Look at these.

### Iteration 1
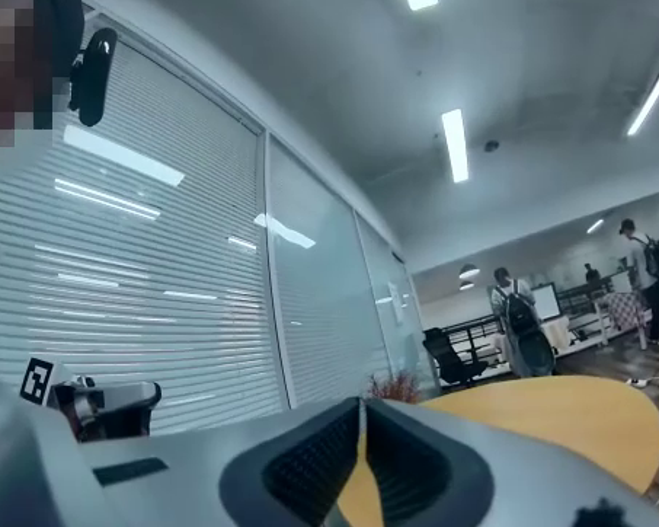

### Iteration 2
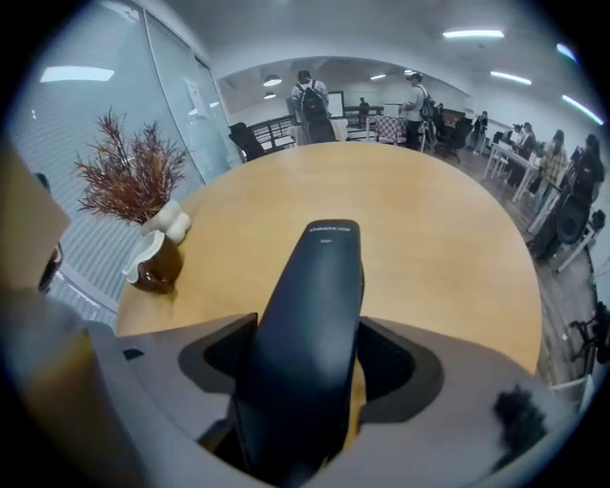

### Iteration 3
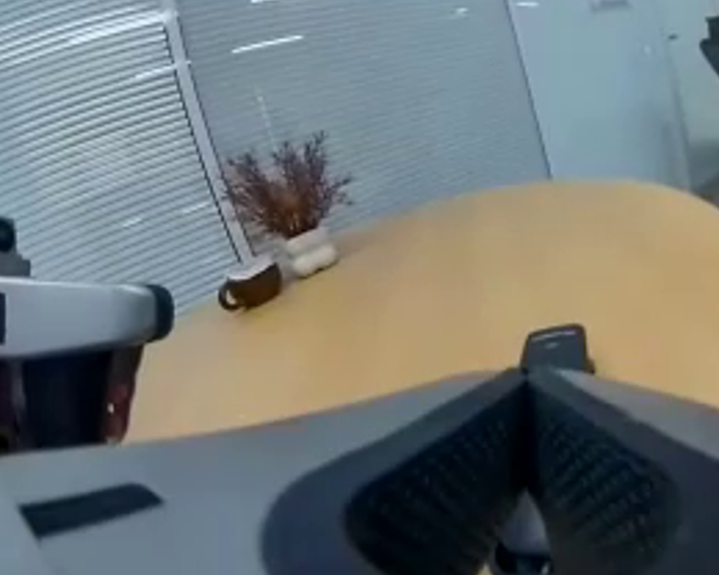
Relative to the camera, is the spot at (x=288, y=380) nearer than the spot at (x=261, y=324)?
Yep.

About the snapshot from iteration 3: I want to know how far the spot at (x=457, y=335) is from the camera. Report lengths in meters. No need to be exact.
0.5 metres, roughly.

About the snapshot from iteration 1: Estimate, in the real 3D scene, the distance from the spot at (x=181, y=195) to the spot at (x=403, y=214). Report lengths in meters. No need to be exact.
I get 3.9 metres.

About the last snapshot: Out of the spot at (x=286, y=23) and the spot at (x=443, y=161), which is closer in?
The spot at (x=286, y=23) is the nearer one.

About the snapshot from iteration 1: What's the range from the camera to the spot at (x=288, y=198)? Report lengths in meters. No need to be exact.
Roughly 1.2 metres.

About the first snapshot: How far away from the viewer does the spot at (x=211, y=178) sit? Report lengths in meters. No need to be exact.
I'd estimate 0.8 metres.

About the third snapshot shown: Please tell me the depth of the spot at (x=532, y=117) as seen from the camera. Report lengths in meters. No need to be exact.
The spot at (x=532, y=117) sits about 1.4 metres away.

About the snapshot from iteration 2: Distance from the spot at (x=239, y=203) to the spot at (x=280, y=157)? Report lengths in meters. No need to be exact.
About 0.4 metres.

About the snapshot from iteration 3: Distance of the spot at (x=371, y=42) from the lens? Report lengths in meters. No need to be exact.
Maybe 1.1 metres.

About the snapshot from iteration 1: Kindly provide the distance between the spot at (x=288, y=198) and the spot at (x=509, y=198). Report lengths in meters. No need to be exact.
It comes to 3.9 metres.

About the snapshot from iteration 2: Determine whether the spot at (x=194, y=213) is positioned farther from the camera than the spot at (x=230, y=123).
Nope.

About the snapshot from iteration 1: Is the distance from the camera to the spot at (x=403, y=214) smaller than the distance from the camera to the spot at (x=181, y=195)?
Nope.

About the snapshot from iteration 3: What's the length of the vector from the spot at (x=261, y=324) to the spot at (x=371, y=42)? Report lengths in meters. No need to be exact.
roughly 0.9 metres

